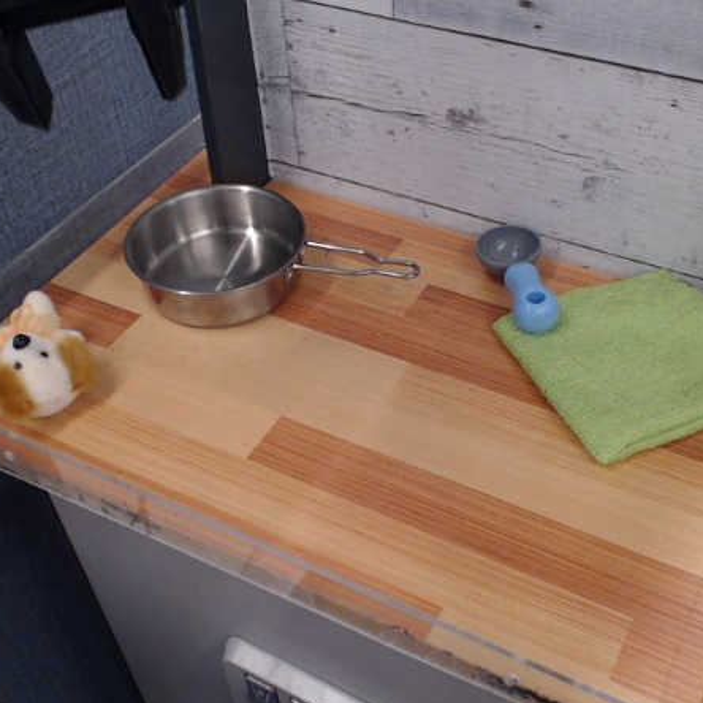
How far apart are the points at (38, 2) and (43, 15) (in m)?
0.005
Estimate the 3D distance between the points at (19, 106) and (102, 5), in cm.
5.3
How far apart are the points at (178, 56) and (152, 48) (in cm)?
1.0
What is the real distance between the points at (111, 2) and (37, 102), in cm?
5.3
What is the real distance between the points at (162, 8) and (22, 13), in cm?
5.2
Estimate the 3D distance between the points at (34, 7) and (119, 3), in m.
0.030
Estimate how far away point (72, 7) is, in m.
0.356
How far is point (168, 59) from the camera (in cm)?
37.0
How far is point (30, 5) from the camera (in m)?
0.353
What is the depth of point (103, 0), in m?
0.356
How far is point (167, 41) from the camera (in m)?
0.364
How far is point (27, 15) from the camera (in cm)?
35.5
